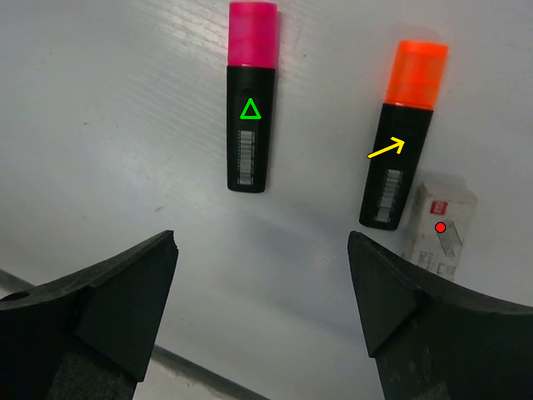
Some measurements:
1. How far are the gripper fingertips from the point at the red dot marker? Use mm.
108
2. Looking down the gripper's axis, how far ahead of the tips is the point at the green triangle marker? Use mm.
76
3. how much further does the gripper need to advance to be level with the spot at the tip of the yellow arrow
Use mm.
58
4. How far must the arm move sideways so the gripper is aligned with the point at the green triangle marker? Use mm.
left: 8
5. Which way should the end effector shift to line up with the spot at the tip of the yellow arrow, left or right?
right
